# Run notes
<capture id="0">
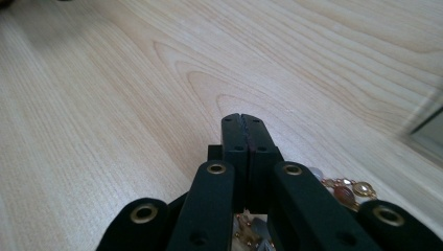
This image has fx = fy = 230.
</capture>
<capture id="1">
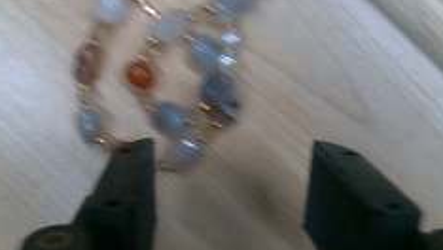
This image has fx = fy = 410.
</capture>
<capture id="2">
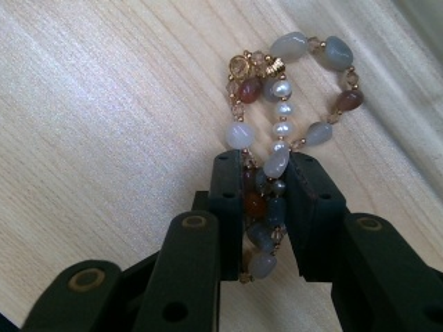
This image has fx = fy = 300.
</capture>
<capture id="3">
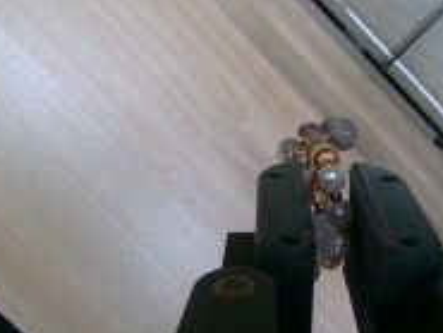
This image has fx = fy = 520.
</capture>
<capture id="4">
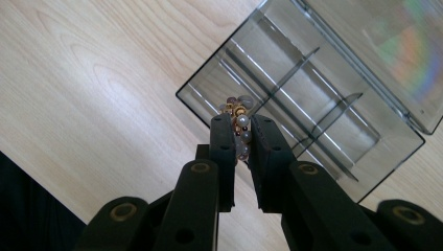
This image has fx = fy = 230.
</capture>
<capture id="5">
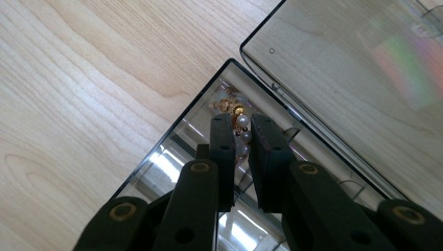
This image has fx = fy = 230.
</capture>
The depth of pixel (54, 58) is 168 mm.
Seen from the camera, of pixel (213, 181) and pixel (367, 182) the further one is pixel (367, 182).
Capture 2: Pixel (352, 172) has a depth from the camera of 106 mm.
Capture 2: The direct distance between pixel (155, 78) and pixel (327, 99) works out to 59 mm.
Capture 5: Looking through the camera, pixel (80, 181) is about 177 mm away.
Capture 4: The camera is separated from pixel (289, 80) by 230 mm.
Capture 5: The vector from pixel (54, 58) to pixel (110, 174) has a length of 96 mm.
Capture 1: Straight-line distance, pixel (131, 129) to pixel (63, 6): 40 mm.
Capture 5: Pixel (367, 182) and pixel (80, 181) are 222 mm apart.
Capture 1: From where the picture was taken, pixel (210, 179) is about 121 mm away.
